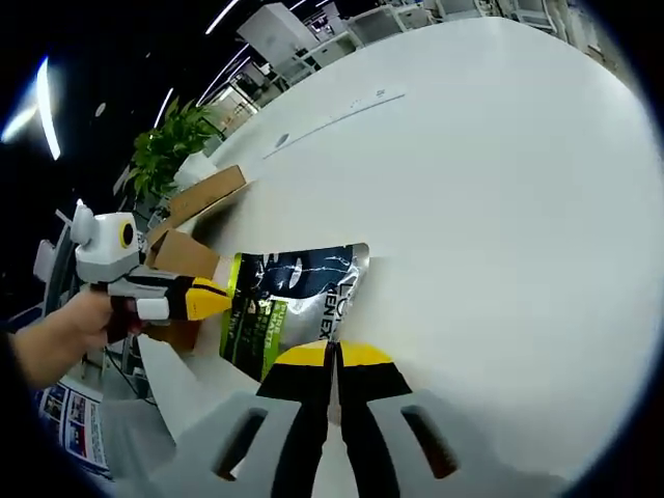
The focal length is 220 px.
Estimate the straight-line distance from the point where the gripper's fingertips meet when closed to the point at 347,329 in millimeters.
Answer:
8

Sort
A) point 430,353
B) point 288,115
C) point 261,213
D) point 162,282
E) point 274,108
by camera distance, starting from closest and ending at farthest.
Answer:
point 430,353 → point 162,282 → point 261,213 → point 288,115 → point 274,108

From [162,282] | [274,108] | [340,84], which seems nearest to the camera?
[162,282]

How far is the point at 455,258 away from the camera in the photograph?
114 millimetres

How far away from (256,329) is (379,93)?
0.344 metres

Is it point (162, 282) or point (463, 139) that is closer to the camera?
point (463, 139)

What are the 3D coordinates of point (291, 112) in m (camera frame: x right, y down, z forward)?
(-0.110, -0.344, 0.484)

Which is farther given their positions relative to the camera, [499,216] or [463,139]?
[463,139]

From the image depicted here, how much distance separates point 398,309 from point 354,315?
0.099ft

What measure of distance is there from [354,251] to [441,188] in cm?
7.9

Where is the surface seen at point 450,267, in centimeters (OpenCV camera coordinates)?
(6.8, 1.3, 11.4)

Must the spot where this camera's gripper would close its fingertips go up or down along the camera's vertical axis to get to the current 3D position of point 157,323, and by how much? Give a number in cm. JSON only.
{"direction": "down", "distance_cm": 2.1}

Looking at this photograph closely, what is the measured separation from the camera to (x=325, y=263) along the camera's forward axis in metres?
0.151

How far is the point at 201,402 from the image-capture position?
182 millimetres

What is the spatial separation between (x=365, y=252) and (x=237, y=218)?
0.265 m

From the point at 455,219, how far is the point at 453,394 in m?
0.105

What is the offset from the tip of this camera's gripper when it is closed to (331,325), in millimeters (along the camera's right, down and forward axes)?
(-13, -4, 5)

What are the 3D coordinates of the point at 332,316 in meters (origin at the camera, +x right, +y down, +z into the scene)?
(-0.001, 0.046, 0.134)

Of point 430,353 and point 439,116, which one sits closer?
point 430,353

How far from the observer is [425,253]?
0.127m

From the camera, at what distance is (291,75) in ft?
7.873

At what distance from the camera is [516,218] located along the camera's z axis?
0.098 m

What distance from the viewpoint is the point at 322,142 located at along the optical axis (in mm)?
282

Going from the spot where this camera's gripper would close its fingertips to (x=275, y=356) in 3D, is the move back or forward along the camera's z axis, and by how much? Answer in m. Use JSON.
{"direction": "forward", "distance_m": 0.022}

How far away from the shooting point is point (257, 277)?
0.197 meters

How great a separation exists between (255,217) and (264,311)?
0.155m

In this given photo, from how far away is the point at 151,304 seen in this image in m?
0.138
